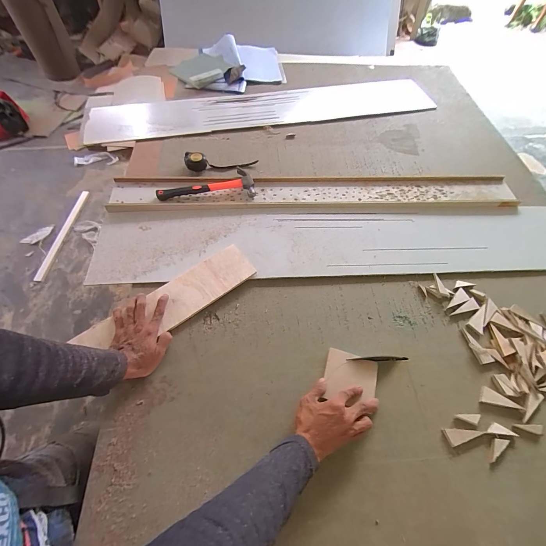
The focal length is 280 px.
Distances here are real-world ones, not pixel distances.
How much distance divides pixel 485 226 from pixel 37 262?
1.997 meters

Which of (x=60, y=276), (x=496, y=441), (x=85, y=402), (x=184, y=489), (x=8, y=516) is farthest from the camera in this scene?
(x=60, y=276)

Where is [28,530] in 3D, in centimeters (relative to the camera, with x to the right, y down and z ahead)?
(-30.9, 32.5, 35.0)

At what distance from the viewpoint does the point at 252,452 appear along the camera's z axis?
488mm

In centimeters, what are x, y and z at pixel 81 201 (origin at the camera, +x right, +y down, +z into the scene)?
(-120.4, -45.1, 174.7)

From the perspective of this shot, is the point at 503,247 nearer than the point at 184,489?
No

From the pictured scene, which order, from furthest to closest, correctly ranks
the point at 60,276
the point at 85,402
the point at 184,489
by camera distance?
the point at 60,276
the point at 85,402
the point at 184,489

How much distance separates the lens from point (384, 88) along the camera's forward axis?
1092 millimetres

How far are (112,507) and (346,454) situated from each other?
0.389m

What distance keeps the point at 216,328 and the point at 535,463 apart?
638 millimetres

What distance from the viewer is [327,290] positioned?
0.658 m

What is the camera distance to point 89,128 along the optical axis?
0.898 m

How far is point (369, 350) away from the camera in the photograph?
590mm

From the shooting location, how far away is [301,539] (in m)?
0.432

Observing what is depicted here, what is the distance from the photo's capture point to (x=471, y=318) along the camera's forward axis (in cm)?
62.6

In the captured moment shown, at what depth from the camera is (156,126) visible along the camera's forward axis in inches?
36.60

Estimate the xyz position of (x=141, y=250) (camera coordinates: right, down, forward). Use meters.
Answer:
(-0.323, -0.054, 0.679)

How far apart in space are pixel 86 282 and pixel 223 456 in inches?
18.75

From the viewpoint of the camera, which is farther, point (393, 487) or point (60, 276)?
point (60, 276)

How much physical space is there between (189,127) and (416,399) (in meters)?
1.012

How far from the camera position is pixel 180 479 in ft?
1.513

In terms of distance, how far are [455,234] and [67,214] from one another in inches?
79.07

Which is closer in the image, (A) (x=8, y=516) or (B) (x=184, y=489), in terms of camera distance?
(A) (x=8, y=516)
